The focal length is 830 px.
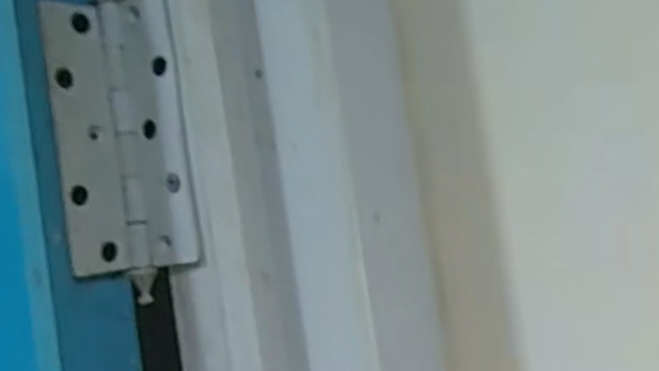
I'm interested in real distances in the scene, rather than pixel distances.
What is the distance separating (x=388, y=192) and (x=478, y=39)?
62 mm

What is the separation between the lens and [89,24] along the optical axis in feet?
1.115

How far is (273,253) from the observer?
11.83 inches

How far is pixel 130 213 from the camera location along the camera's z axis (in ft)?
1.113

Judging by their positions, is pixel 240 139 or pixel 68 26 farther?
pixel 68 26

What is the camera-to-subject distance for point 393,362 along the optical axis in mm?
279

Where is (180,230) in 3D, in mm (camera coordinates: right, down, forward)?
(-59, 18, 329)

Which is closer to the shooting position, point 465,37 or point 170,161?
point 465,37

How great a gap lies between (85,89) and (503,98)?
6.49 inches

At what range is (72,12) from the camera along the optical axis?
0.337m

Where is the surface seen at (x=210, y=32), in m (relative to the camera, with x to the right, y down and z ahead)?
(-0.042, -0.054, 0.295)

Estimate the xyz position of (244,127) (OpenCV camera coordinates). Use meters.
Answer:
(-0.030, -0.021, 0.299)

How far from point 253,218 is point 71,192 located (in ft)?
0.262

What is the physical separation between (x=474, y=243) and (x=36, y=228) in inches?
6.44

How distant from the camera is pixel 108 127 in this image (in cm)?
34.1

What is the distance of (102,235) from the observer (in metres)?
0.334

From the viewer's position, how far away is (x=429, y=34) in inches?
11.90

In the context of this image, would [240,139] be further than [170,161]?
No

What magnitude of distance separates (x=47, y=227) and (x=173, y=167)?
0.052 meters

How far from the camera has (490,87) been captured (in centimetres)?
29.2

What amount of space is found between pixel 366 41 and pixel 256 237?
8.0 cm
